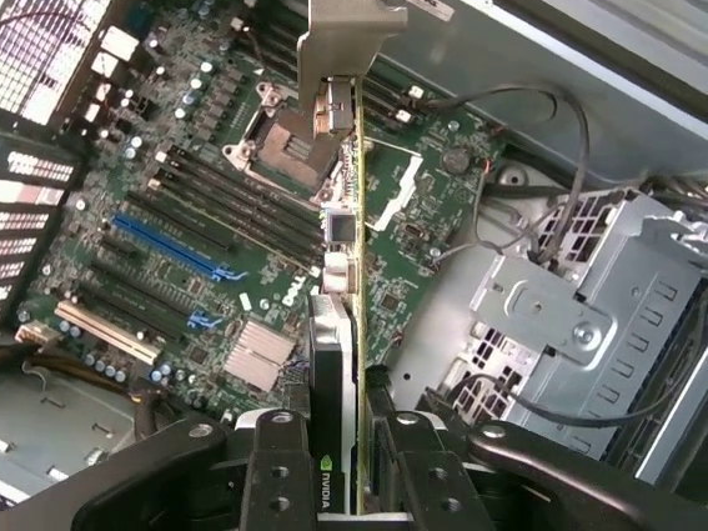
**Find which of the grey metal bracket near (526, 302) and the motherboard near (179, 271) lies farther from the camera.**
motherboard

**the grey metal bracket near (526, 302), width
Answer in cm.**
4.8

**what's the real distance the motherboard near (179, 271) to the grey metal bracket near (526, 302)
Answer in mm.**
253

